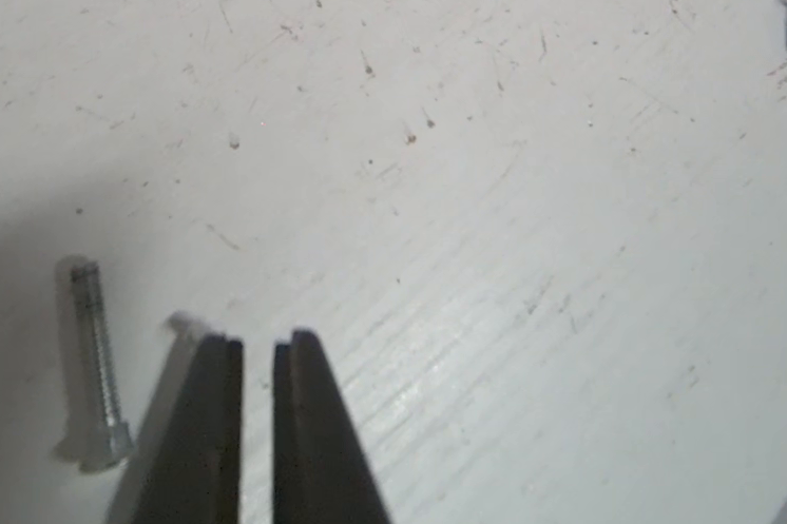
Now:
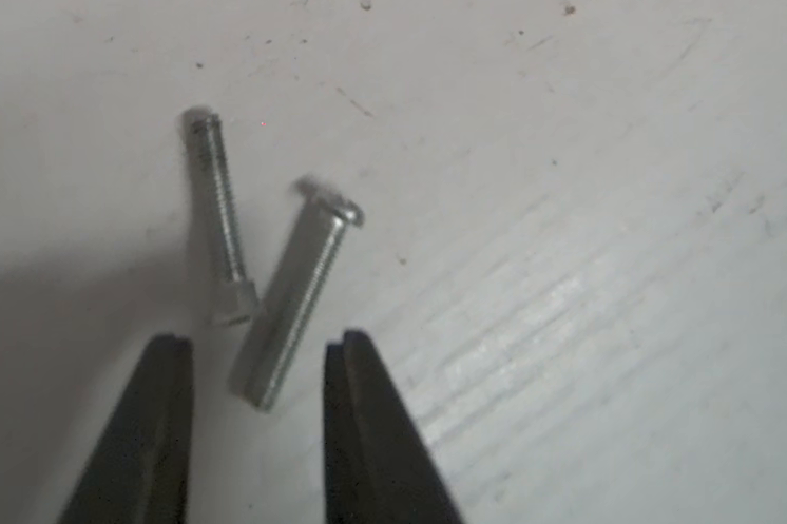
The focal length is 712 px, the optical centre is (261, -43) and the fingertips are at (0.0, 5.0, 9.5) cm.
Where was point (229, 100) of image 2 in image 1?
[107, 243]
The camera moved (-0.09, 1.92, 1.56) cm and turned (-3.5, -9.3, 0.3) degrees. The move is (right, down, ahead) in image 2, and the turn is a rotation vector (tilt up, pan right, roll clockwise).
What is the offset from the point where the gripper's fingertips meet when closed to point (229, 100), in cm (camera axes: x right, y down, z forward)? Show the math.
Match in image 1: (107, 243)
Lens distortion: small, but non-square pixels can throw off triangulation
Depth ≈ 12.9 cm
Right of the camera ≈ -0.6 cm
Down from the camera ≈ 2.4 cm
From the fingertips = (right, down, depth) - fingertips = (-0.6, 2.4, 12.9) - (0.0, 5.0, 9.5) = (-0.6, -2.6, 3.4) cm
Is that point where the fingertips would close? no
